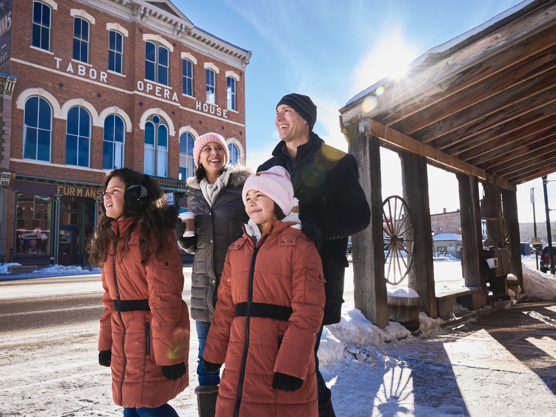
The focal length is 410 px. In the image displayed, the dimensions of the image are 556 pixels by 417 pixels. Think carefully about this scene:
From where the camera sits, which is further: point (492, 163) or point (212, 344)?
point (492, 163)

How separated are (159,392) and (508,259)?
823 centimetres

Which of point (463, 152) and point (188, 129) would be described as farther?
point (188, 129)

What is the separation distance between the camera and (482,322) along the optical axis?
6.60m

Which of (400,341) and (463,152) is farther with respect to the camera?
(463,152)

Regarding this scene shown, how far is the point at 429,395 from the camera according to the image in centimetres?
333

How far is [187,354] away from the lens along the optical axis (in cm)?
229

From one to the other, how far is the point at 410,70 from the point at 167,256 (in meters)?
3.65

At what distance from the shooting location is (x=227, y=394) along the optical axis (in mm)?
1800

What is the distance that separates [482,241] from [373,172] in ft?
13.4

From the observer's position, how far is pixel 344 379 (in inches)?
145

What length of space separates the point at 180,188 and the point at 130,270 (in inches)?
862

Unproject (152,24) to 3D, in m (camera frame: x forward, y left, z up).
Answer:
(22.66, 6.92, 10.12)

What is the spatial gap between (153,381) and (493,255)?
749cm

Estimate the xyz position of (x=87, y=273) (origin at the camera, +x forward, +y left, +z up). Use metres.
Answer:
(17.27, 7.92, -2.71)

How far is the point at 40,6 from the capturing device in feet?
62.8

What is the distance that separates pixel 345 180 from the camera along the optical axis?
2435mm

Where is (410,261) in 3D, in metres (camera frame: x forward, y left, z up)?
(6.17, -2.02, -0.81)

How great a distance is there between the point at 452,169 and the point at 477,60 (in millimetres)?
3466

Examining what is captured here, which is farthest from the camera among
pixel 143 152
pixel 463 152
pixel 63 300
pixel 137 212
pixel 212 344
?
pixel 143 152

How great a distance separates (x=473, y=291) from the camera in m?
7.22

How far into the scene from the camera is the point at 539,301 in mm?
9242

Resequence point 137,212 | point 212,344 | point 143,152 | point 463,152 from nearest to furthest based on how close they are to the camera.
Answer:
point 212,344 < point 137,212 < point 463,152 < point 143,152
